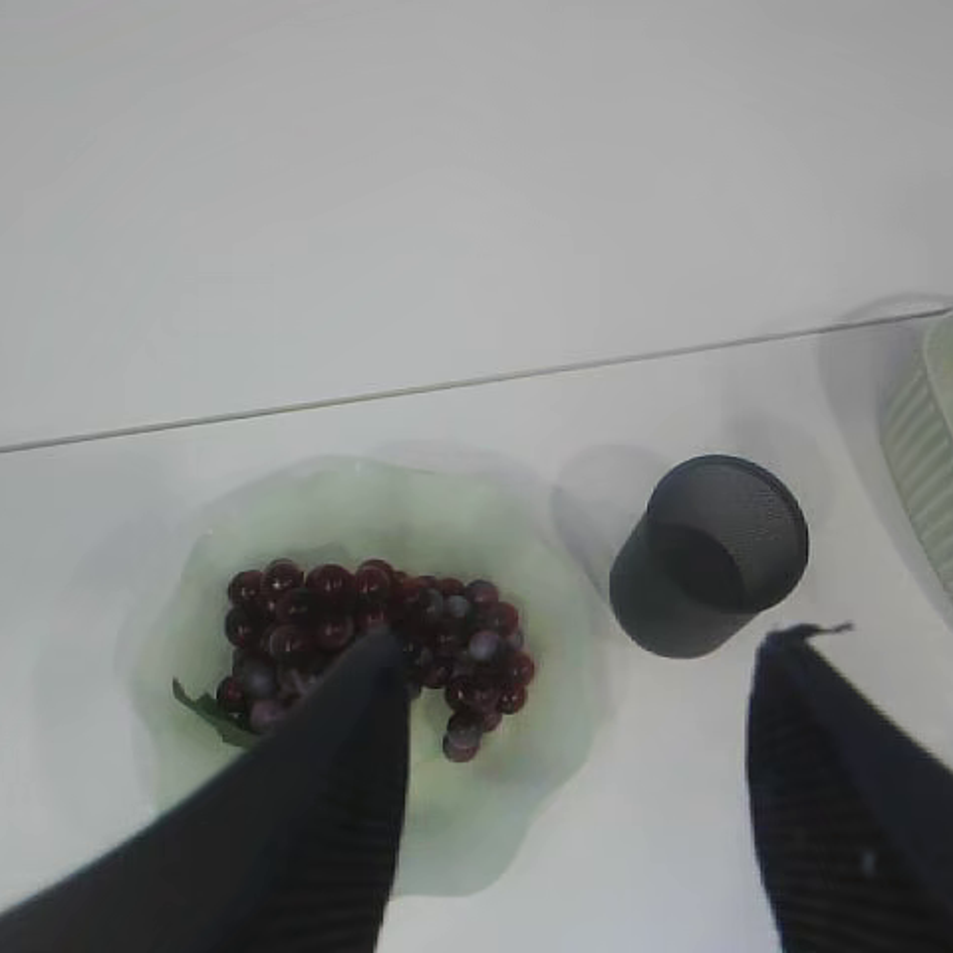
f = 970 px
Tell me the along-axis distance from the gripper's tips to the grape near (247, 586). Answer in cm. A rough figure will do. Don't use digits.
Thirty-two centimetres
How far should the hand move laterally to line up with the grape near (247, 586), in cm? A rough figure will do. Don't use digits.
Sixteen centimetres to the left
